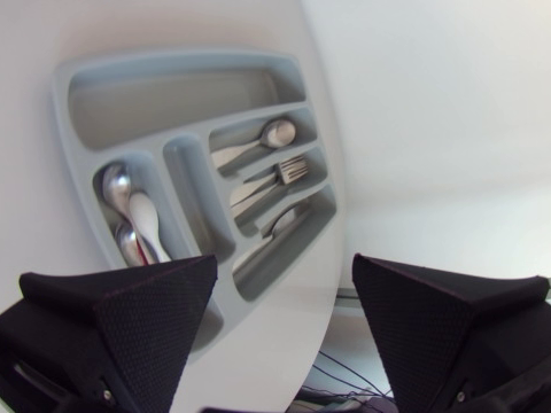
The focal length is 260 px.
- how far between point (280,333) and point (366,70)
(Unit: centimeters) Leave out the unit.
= 62.0
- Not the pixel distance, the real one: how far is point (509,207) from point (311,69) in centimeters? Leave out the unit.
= 62.7
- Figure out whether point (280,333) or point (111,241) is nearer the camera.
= point (111,241)
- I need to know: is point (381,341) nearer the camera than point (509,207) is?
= Yes.
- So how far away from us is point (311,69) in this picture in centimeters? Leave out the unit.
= 56.0
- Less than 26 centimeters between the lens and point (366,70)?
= No.
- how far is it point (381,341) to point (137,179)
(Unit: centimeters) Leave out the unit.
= 21.4
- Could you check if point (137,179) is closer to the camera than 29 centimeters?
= Yes.
